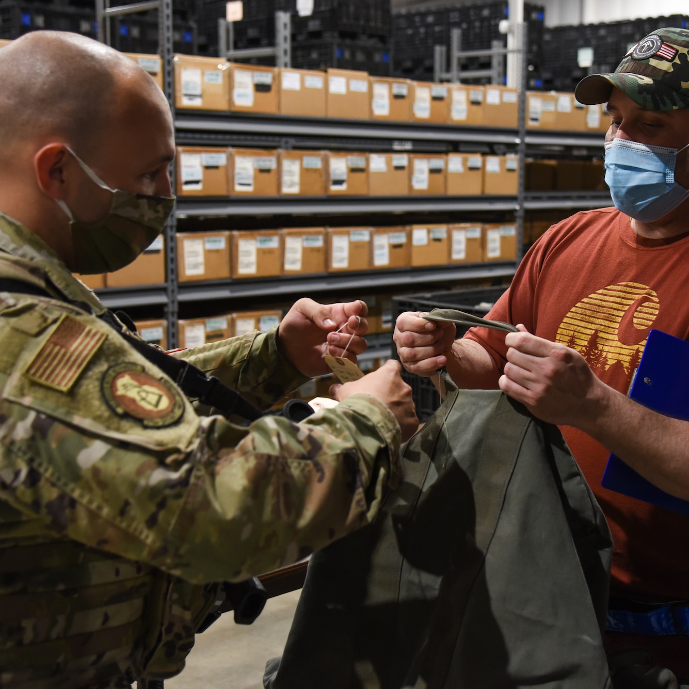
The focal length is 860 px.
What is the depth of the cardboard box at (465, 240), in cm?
557.4
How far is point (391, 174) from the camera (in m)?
5.090
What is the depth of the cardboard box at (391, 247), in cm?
516.0
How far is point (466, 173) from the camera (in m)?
5.516
